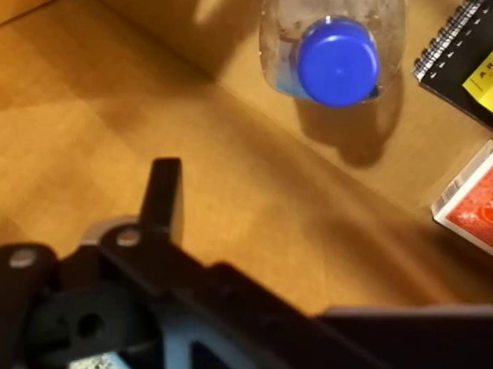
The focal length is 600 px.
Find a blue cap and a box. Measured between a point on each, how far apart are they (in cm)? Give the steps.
Blue cap: pixel (339, 64), depth ≈ 21.9 cm
Box: pixel (21, 52), depth ≈ 27.3 cm
Difference across the image ≈ 13.7 cm
Depth difference = 27.3 − 21.9 = 5.4 cm
Total distance = √(difference across the image² + depth difference²) = √(13.7² + 5.4²) = 14.7 cm
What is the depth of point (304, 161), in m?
0.380
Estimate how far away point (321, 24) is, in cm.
22.7
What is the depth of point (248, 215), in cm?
27.4
